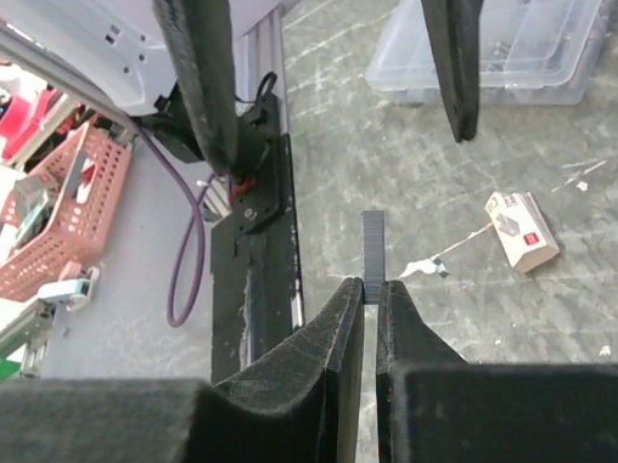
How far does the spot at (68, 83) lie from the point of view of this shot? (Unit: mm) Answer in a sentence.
The z-distance from the camera to the spot at (68, 83) is 796 mm.
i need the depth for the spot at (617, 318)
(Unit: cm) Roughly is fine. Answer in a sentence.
The distance from the camera to the spot at (617, 318) is 28 cm.
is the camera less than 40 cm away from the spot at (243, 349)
No.
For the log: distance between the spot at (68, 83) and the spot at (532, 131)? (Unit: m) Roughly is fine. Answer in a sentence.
The estimated distance from the spot at (532, 131) to the spot at (68, 83) is 0.67 m.
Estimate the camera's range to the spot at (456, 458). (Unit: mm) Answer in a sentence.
Looking through the camera, the spot at (456, 458) is about 29 mm away.
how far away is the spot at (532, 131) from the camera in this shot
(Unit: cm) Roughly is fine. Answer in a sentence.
From the lens, the spot at (532, 131) is about 38 cm away.
